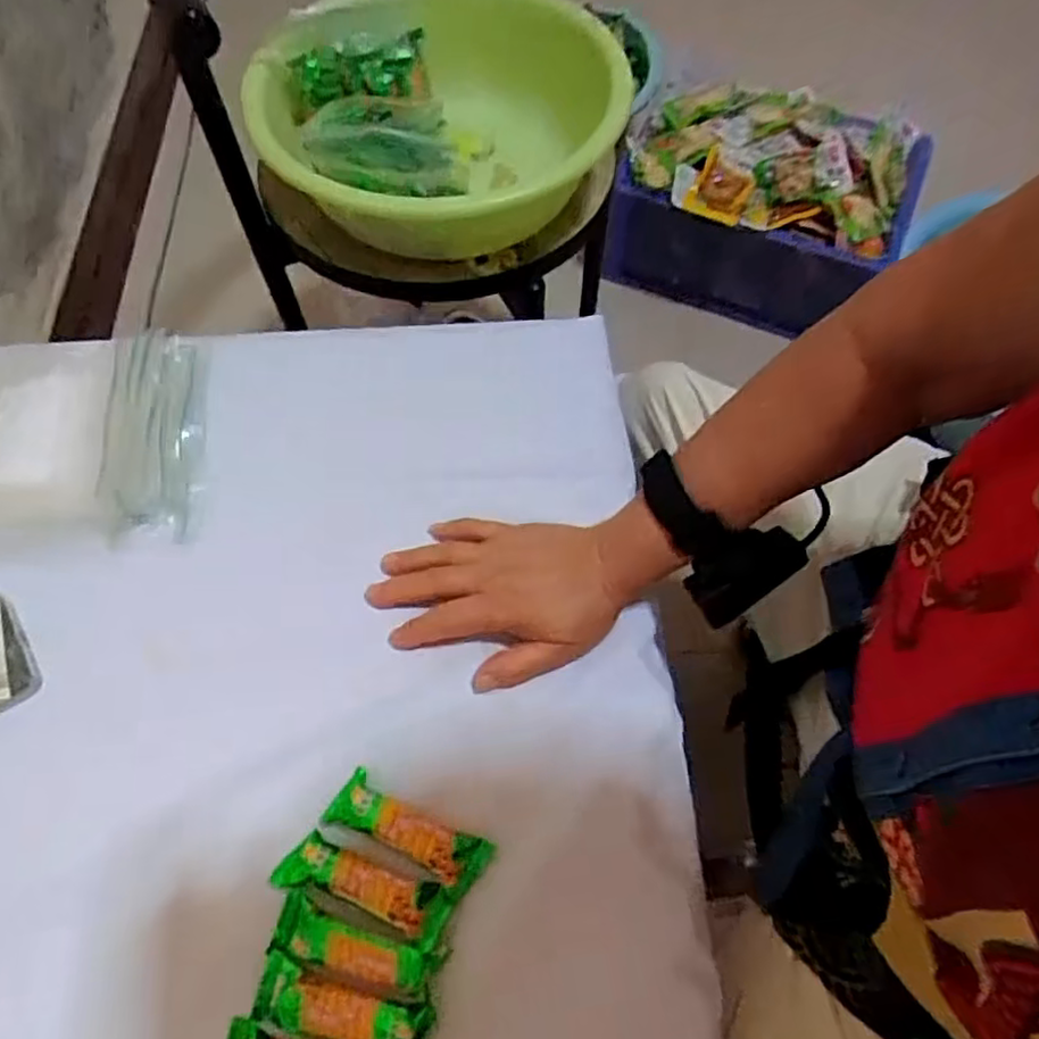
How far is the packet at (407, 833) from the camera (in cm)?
42.0
